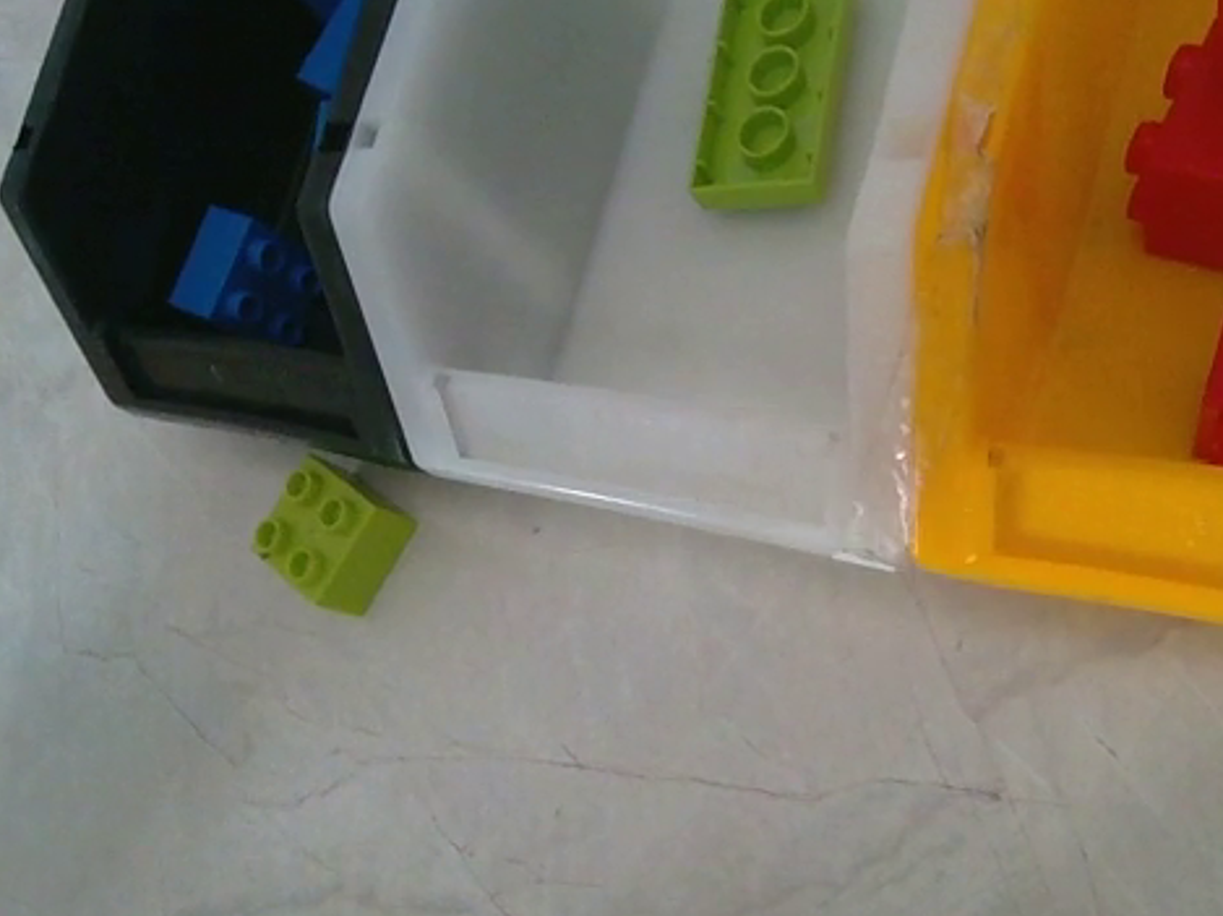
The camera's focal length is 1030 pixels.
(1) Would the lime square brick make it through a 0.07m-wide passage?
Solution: yes
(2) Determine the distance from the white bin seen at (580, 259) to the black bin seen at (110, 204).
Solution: 0.133m
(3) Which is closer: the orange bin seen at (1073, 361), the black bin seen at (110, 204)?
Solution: the orange bin
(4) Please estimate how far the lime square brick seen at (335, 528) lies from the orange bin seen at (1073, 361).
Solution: 0.181m
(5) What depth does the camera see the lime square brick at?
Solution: 0.267m
